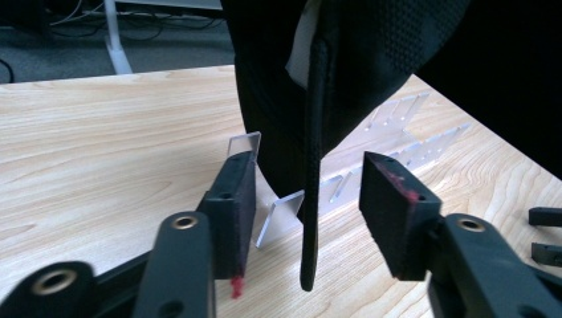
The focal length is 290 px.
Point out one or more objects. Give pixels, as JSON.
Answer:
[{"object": "clear acrylic stand", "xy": [398, 125]}]

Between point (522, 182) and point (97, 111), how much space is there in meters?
0.563

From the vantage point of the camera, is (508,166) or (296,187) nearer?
(296,187)

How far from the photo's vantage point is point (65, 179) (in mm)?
236

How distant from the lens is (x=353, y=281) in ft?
0.793

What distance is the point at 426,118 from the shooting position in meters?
0.471

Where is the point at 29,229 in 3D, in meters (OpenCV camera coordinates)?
(-0.179, 0.050, 0.203)

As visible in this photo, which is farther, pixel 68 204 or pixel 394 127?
pixel 394 127

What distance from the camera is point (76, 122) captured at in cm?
27.9

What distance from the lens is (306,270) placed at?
13.4cm

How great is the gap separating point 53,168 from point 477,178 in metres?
0.488

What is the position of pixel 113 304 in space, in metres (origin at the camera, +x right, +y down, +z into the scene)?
(-0.036, 0.031, 0.061)

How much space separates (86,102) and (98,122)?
34 mm

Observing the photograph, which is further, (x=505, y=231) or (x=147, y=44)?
(x=147, y=44)

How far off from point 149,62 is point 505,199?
5.001ft

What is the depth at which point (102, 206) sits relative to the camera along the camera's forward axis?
0.229m

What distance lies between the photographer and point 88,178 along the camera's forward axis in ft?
0.796

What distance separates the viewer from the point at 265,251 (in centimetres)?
24.0
